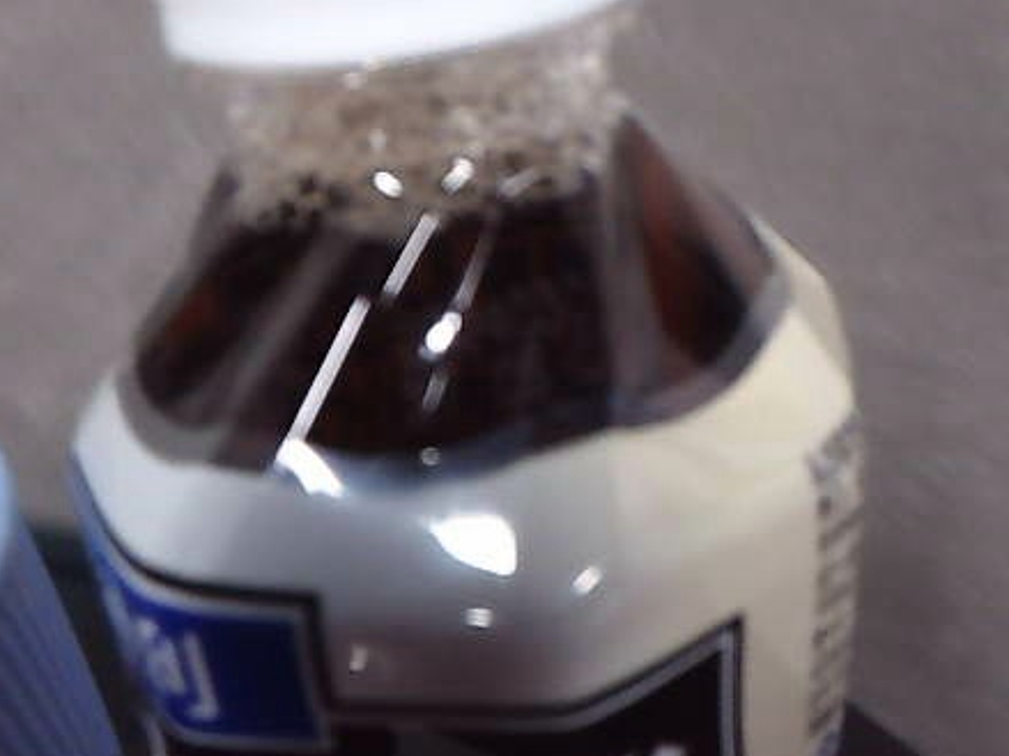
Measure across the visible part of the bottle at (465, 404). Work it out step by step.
Actual span: about 5.9 cm
Edges: (88, 404), (853, 404)
Apparent span = 853 - 88 = 765 px
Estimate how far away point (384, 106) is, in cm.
6.4
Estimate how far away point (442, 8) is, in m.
0.061
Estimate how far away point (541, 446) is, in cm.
6.3
